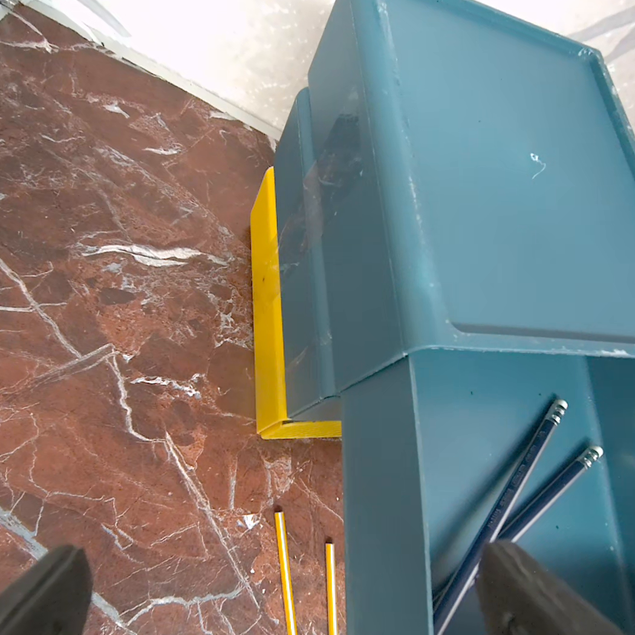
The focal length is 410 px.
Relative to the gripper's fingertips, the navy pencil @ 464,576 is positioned 8.9 centimetres to the right, 10.0 centimetres down and 6.4 centimetres forward.
